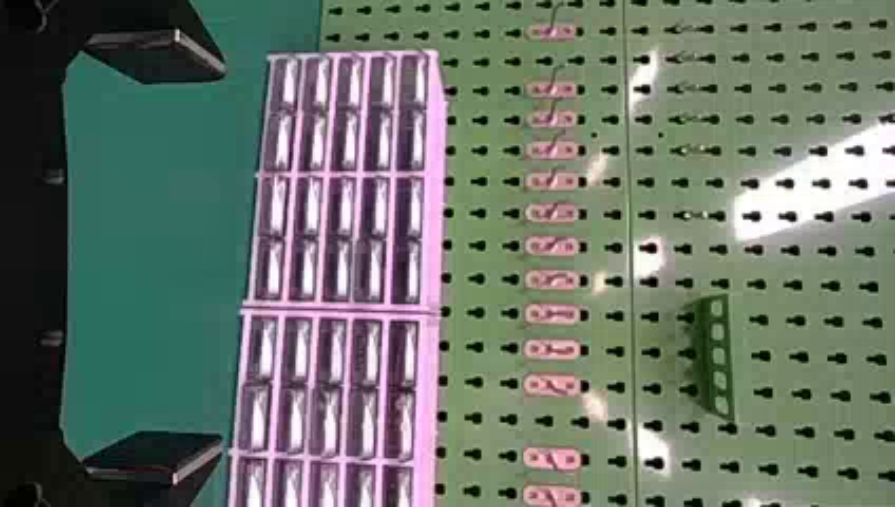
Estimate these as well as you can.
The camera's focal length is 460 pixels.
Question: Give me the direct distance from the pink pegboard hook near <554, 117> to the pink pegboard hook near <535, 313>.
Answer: 30.2 cm

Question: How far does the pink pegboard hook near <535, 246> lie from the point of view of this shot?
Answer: 67.3 cm

